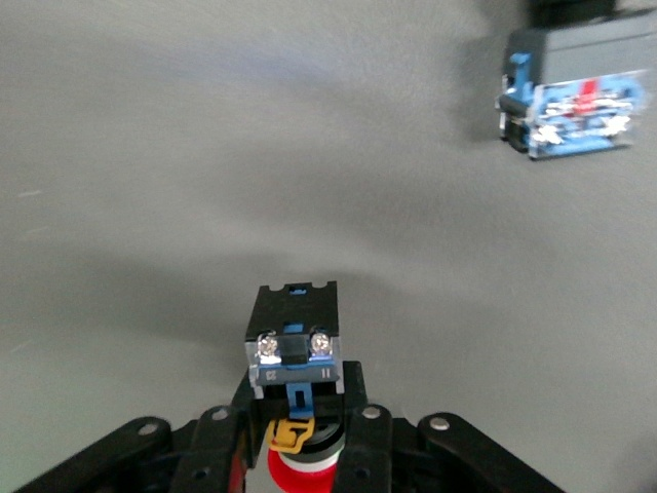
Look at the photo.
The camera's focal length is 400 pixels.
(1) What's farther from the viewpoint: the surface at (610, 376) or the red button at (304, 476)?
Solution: the surface at (610, 376)
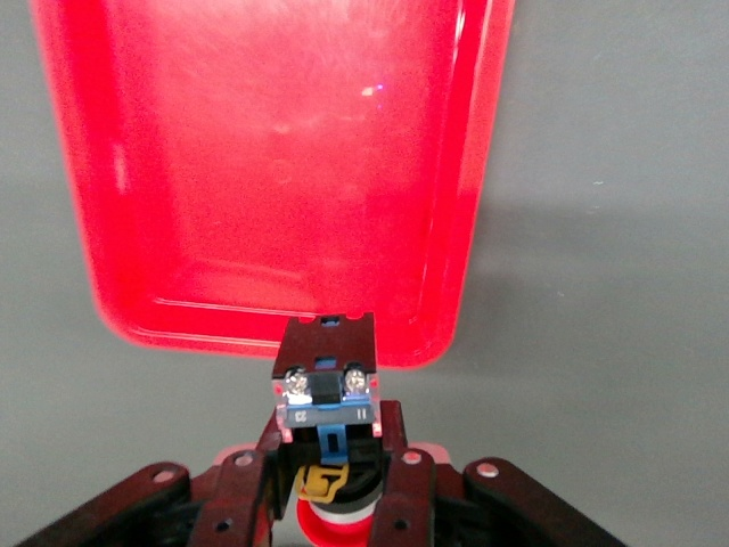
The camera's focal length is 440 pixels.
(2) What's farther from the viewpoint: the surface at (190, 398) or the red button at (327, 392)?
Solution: the surface at (190, 398)
